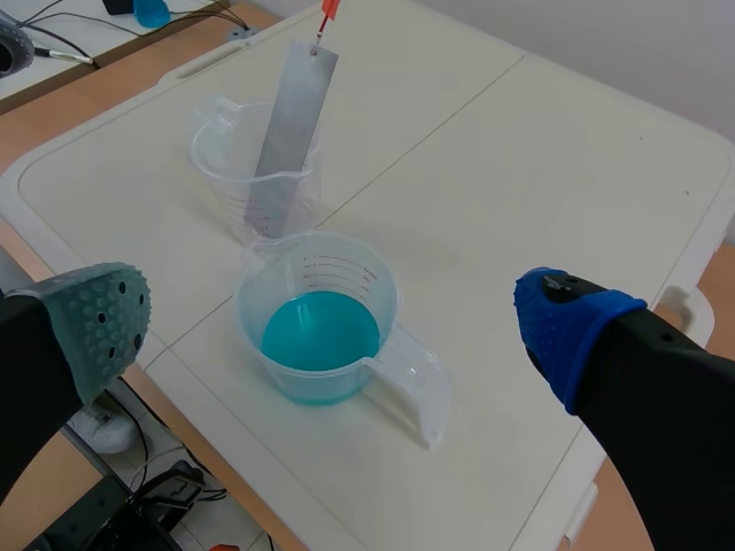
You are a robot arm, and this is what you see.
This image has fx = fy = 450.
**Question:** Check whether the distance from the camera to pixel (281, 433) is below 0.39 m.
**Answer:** Yes.

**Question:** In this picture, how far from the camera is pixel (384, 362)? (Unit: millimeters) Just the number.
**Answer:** 242

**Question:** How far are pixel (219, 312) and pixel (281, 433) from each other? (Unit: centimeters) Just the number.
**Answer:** 10.5

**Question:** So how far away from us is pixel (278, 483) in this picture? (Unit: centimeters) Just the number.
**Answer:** 27.4

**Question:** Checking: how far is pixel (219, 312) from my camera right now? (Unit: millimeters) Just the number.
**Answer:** 339

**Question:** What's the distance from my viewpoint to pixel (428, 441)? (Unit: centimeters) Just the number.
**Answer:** 29.1

